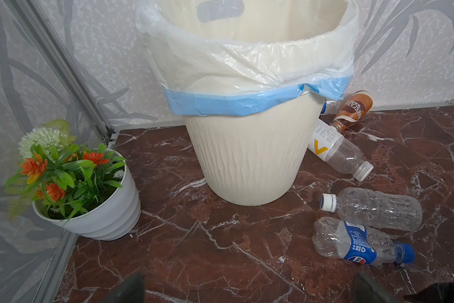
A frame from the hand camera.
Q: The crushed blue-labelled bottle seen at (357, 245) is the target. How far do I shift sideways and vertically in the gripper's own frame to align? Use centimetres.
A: Right by 17.6 centimetres and down by 16.3 centimetres.
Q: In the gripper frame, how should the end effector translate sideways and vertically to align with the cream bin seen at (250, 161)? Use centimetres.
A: Right by 0.9 centimetres and down by 4.6 centimetres.
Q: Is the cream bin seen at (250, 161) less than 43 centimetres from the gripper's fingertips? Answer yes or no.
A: Yes.
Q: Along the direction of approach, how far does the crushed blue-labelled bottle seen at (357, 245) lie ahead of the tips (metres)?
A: 0.178 metres.
